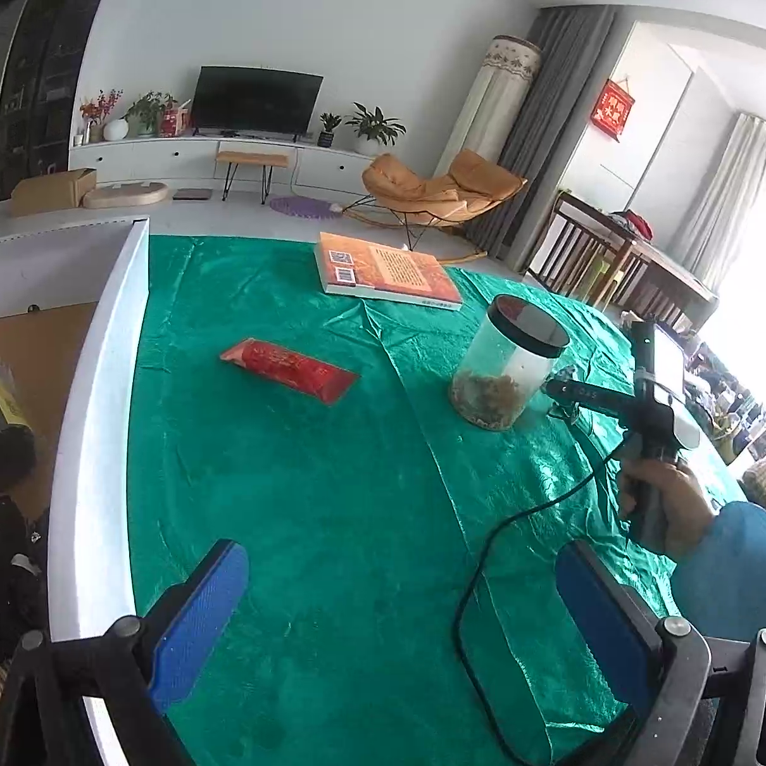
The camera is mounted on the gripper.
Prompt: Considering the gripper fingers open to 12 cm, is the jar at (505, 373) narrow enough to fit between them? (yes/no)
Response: Yes

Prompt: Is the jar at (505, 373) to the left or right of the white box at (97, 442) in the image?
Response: right

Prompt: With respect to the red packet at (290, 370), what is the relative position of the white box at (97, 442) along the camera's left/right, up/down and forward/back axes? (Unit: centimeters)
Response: left by 7; down by 6; back by 15

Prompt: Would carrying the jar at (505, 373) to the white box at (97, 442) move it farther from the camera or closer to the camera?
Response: closer

